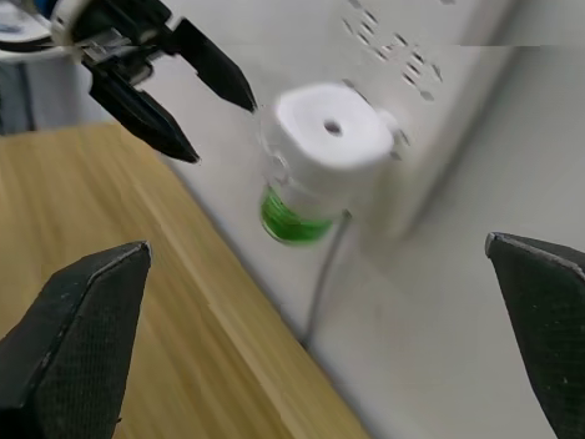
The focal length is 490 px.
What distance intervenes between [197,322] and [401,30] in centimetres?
31.4

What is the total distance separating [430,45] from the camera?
0.22m

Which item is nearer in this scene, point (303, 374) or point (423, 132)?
point (423, 132)

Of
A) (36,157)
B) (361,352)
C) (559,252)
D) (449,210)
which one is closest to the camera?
(559,252)

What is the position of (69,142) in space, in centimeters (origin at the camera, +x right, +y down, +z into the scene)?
(-28.6, -9.8, 61.2)

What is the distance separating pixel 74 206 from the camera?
1.731 feet

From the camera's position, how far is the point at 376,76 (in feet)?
0.83

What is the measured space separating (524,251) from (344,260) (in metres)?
0.28

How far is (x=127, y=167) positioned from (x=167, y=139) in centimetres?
34.3

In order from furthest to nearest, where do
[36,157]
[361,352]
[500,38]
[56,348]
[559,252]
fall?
[36,157]
[361,352]
[500,38]
[559,252]
[56,348]

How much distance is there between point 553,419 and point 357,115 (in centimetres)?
18.9

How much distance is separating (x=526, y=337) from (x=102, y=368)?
0.244ft

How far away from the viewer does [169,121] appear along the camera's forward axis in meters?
0.28

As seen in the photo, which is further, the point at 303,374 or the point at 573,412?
the point at 303,374

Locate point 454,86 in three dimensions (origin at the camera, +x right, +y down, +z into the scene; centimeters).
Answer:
(7.4, -6.1, 22.2)

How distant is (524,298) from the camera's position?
0.09 m

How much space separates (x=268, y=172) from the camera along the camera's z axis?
0.836 ft

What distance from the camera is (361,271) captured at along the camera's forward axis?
1.182 feet

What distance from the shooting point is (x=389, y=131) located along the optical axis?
0.25 metres

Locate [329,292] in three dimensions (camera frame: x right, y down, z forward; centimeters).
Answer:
(3.1, 6.0, 40.4)

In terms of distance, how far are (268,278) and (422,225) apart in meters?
0.22

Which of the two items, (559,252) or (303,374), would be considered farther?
(303,374)

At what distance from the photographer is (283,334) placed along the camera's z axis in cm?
45.3
